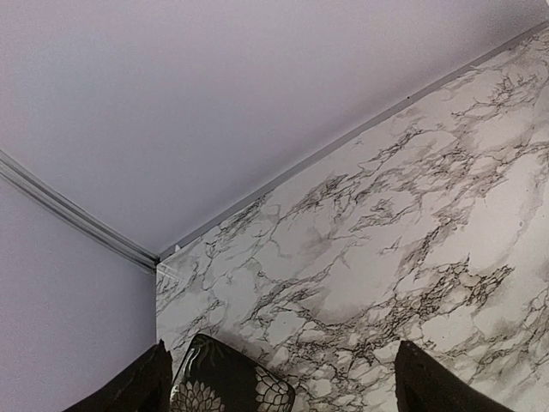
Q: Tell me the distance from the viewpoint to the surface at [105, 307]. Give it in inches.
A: around 18.3 in
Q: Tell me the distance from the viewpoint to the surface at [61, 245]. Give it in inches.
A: around 17.3 in
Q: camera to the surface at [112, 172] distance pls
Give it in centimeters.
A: around 46.1 cm
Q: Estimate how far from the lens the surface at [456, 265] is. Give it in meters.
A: around 0.284 m
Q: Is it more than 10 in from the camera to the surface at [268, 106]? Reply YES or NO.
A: YES
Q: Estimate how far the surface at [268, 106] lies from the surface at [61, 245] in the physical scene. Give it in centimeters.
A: around 46.1 cm
